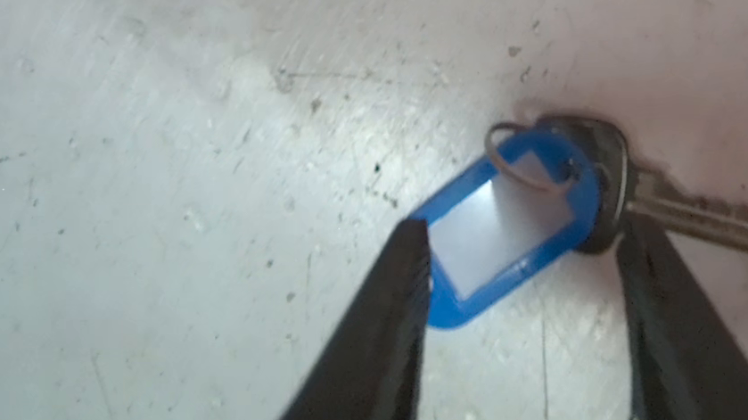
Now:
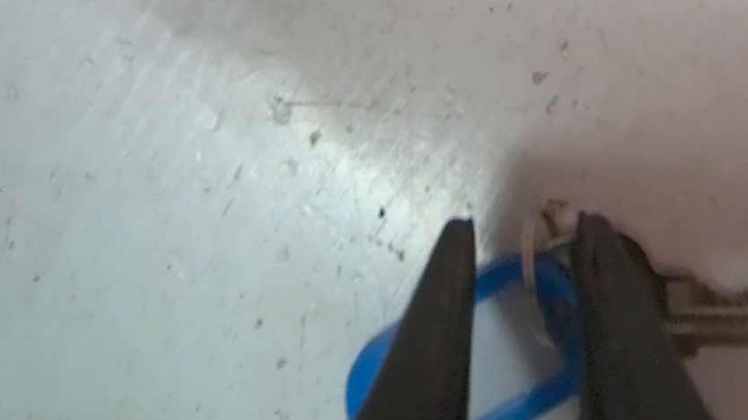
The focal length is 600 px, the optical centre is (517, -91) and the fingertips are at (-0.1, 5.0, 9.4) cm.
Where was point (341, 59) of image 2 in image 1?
[337, 35]
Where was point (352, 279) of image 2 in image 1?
[352, 224]
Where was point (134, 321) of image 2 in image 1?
[155, 265]
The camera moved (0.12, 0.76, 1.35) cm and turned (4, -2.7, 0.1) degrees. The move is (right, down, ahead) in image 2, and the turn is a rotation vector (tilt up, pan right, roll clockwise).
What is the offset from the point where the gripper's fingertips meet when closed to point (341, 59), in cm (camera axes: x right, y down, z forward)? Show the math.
Match in image 1: (337, 35)
Lens distortion: small
Without the rotation = (337, 35) rotated by (-4, 2.7, -0.1) degrees = (365, 78)
Disparity in x = 365 - 341 = 24 px
Pixels from centre = 365 - 517 = -152 px
Depth = (focal length * move right - pixels from centre * move ahead) / disparity = (600 * 0.12 - (-152) * 1.35) / 24 = (72 - (-205.2)) / 24 = 277.2 / 24 = 11.5 cm
Right of the camera: about -3.4 cm
Down from the camera: about 2.7 cm
Offset = (right, down, depth) - fingertips = (-3.4, 2.7, 11.5) - (-0.1, 5.0, 9.4) = (-3.3, -2.3, 2.1) cm
Between the fingers? no
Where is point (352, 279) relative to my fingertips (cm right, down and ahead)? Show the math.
Match in image 1: (352, 224)
Lens distortion: small
Without the rotation = (352, 224) rotated by (-4, 2.7, -0.1) degrees = (377, 276)
Disparity in x = 377 - 352 = 25 px
Pixels from centre = 377 - 517 = -140 px
Depth = (focal length * move right - pixels from centre * move ahead) / disparity = (600 * 0.12 - (-140) * 1.35) / 25 = (72 - (-189)) / 25 = 261 / 25 = 10.4 cm
Right of the camera: about -2.8 cm
Down from the camera: about 6.0 cm
Offset = (right, down, depth) - fingertips = (-2.8, 6.0, 10.4) - (-0.1, 5.0, 9.4) = (-2.7, 1.0, 1.0) cm
Between the fingers? maybe
